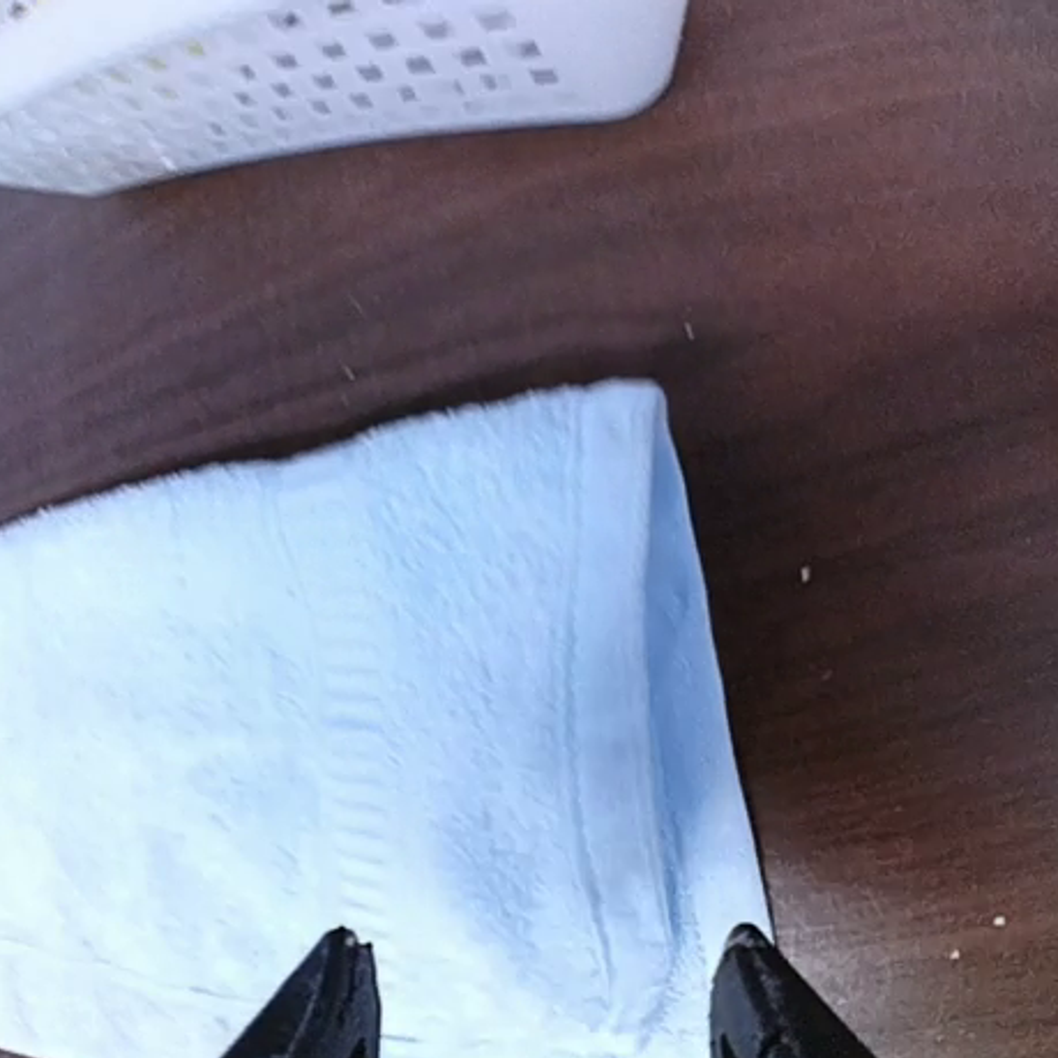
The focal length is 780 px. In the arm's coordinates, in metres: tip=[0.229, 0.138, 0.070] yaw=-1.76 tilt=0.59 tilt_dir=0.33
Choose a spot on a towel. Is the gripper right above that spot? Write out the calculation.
Towel: pixel (386, 685)
Going straight down, the gripper lands at: (624, 857)
Error right in the image ≈ -0.053 m
Error up in the image ≈ 0.033 m
Image right, in the arm's axes = (cos(yaw), sin(yaw)) = (cos(-1.76), sin(-1.76)) = (-0.188, -0.982)
Image up, in the arm's axes = (-sin(yaw), cos(yaw)) = (0.982, -0.188)
Move = error right × image right + error up × image up = -0.053 × (-0.188, -0.982) + 0.033 × (0.982, -0.188) = (0.042, 0.046) m
Target = tip + move = (0.229, 0.138) + (0.042, 0.046) = (0.271, 0.184) m
Distance to move = √(0.042² + 0.046²) = 0.062 m
Lined up (within 0.02 m)? 0.062 ≥ 0.02, so no
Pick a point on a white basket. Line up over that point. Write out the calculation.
White basket: pixel (88, 97)
Going straight down, the gripper lands at: (624, 857)
Error right in the image ≈ -0.095 m
Error up in the image ≈ 0.154 m
Image right, in the arm's axes = (cos(yaw), sin(yaw)) = (cos(-1.76), sin(-1.76)) = (-0.188, -0.982)
Image up, in the arm's axes = (-sin(yaw), cos(yaw)) = (0.982, -0.188)
Move = error right × image right + error up × image up = -0.095 × (-0.188, -0.982) + 0.154 × (0.982, -0.188) = (0.169, 0.064) m
Target = tip + move = (0.229, 0.138) + (0.169, 0.064) = (0.398, 0.202) m
Distance to move = √(0.169² + 0.064²) = 0.181 m
Lined up before the move (within 0.02 m)? 0.181 ≥ 0.02, so no
